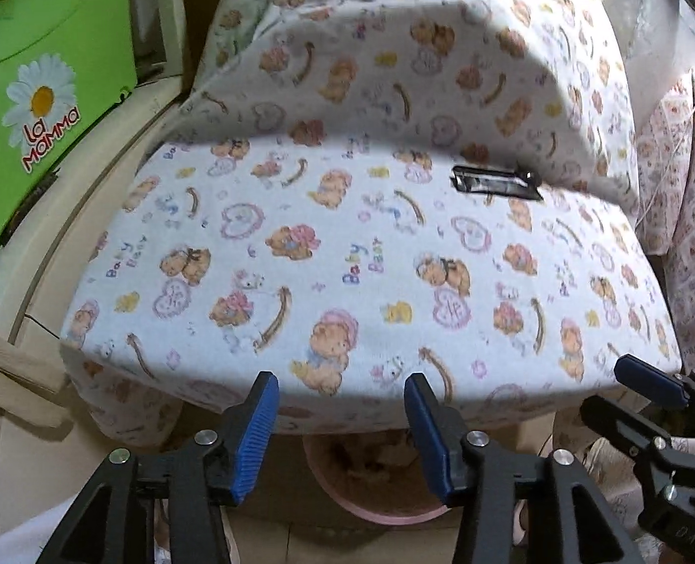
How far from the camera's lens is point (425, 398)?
9.3cm

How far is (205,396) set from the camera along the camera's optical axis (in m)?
0.156

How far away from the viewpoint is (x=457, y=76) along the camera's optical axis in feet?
0.700

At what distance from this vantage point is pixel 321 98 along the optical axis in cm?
23.8

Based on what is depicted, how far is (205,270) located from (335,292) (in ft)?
0.273

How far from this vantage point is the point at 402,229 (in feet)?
0.692

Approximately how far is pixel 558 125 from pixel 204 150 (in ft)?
1.152

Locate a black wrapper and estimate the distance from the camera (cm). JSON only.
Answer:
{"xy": [495, 184], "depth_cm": 25.6}

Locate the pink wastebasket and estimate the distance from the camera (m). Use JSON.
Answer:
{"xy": [381, 513], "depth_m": 0.270}

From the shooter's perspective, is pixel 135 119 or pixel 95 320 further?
pixel 135 119

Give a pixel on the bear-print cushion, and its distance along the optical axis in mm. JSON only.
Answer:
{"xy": [341, 267], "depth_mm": 188}

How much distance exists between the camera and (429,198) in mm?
234

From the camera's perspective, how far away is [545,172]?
282 mm

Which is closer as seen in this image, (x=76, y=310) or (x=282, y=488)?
(x=76, y=310)

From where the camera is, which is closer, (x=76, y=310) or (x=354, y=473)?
(x=76, y=310)

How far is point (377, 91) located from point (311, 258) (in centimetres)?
17.1

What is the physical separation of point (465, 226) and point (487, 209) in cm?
3.8

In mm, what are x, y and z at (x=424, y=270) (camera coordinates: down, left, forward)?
(-8, -50, 193)

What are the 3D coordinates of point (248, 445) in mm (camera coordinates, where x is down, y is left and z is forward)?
(45, 27, 73)

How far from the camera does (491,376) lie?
0.508 ft
